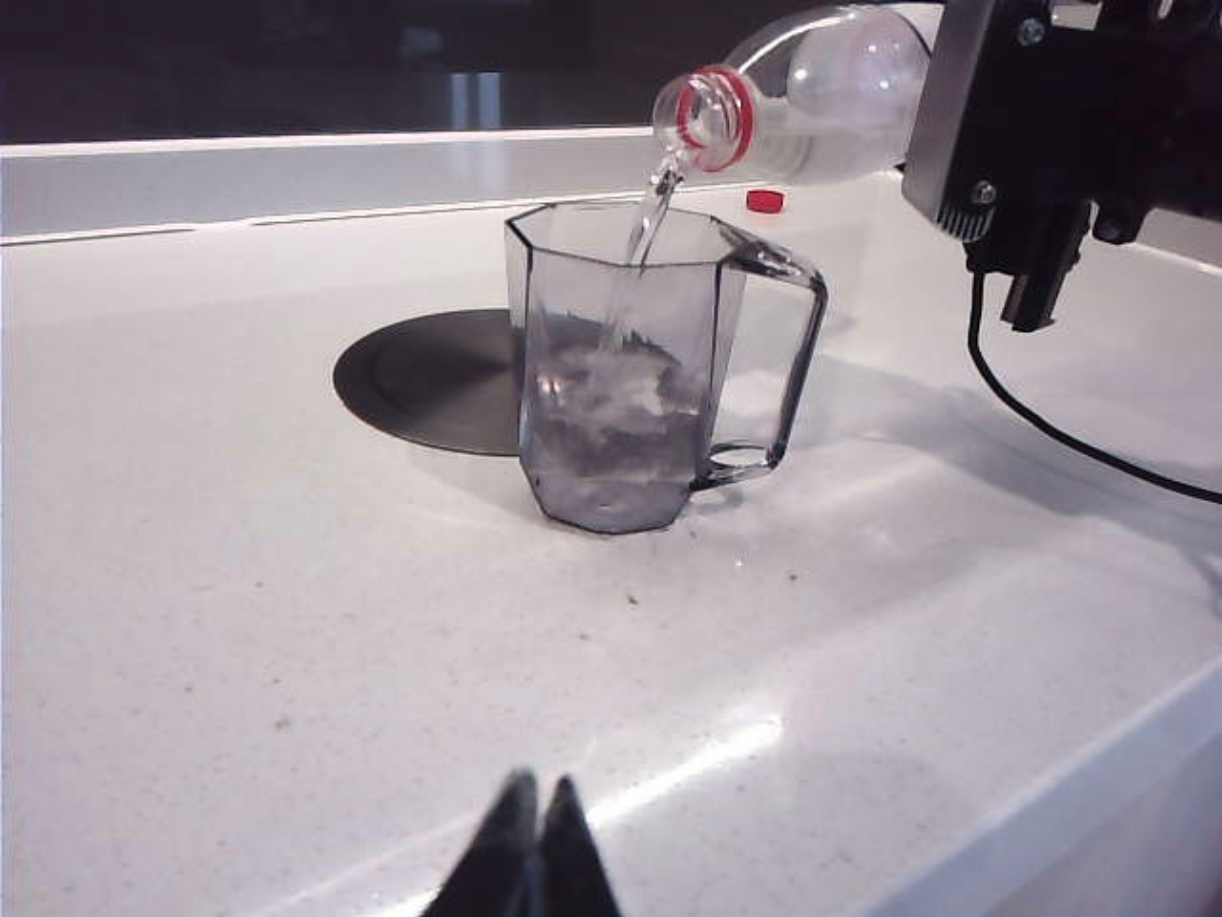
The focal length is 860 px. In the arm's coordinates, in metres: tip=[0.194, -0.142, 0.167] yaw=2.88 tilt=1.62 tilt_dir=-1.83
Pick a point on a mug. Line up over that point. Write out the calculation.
Mug: at (621, 383)
Where the gripper would land: below the picture
Gap right in the picture ~ 0.006 m
Gap up in the picture ~ 0.196 m
Picture right, in the arm's axes = (cos(yaw), sin(yaw)) = (cos(2.88), sin(2.88)) = (-0.966, 0.259)
Picture up, in the arm's axes = (-sin(yaw), cos(yaw)) = (-0.259, -0.966)
Move = gap right * picture right + gap up * picture up = 0.006 * (-0.966, 0.259) + 0.196 * (-0.259, -0.966) = (-0.057, -0.188) m
Target = tip + move = (0.194, -0.142) + (-0.057, -0.188) = (0.137, -0.330) m
Distance to move = sqrt((-0.057)**2 + (-0.188)**2) = 0.196 m
Lined up already (within 0.02 m)? 0.196 >= 0.02, so no
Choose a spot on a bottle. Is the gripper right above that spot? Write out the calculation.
Bottle: at (821, 88)
Where the gripper would land: below the picture
Gap right in the picture ~ 0.072 m
Gap up in the picture ~ 0.260 m
Picture right, in the arm's axes = (cos(yaw), sin(yaw)) = (cos(2.88), sin(2.88)) = (-0.966, 0.259)
Picture up, in the arm's axes = (-sin(yaw), cos(yaw)) = (-0.259, -0.966)
Move = gap right * picture right + gap up * picture up = 0.072 * (-0.966, 0.259) + 0.260 * (-0.259, -0.966) = (-0.137, -0.233) m
Target = tip + move = (0.194, -0.142) + (-0.137, -0.233) = (0.057, -0.375) m
Distance to move = sqrt((-0.137)**2 + (-0.233)**2) = 0.270 m
Lined up (within 0.02 m)? 0.270 >= 0.02, so no
